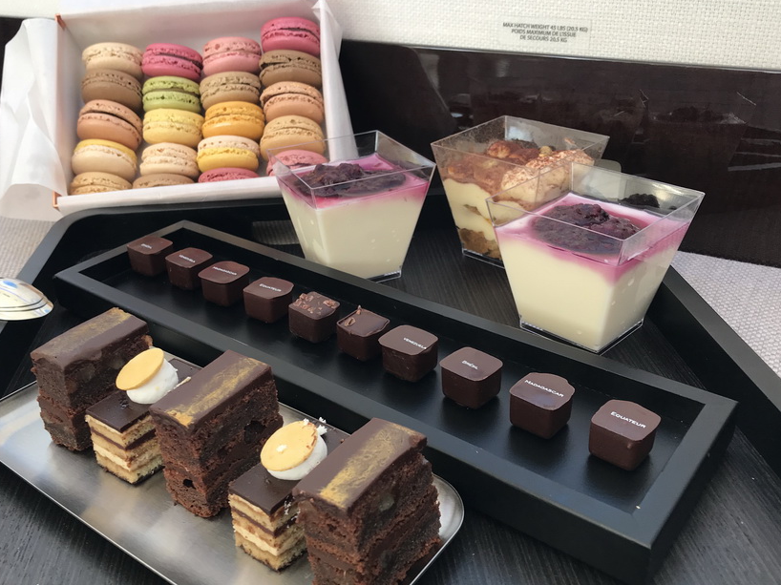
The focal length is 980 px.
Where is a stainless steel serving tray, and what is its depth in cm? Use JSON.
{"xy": [170, 525], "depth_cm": 36.0}
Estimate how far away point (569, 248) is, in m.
0.413
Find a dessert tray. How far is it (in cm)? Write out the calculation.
Pixel: (455, 431)
Endpoints: (88, 260), (694, 498)
Span in pixels = √((694 - 88)² + (498 - 260)²) = 651 px
Actual span ≈ 25.7 cm
Depth = focal length × actual span / span in pixels = 980 × 25.7 / 651 = 38.7 cm
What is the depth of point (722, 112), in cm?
49.5
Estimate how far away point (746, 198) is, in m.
0.509
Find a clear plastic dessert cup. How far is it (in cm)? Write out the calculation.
Pixel: (588, 250)
Endpoints: (512, 288), (703, 193)
Span in pixels = √((703 - 512)² + (288 - 193)²) = 213 px
Actual span ≈ 9.4 cm
Depth = focal length × actual span / span in pixels = 980 × 9.4 / 213 = 43.2 cm
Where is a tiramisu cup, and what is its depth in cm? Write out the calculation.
Pixel: (502, 170)
Endpoints: (449, 204), (577, 130)
Span in pixels = √((577 - 449)² + (204 - 130)²) = 148 px
Actual span ≈ 7.7 cm
Depth = focal length × actual span / span in pixels = 980 × 7.7 / 148 = 51.0 cm
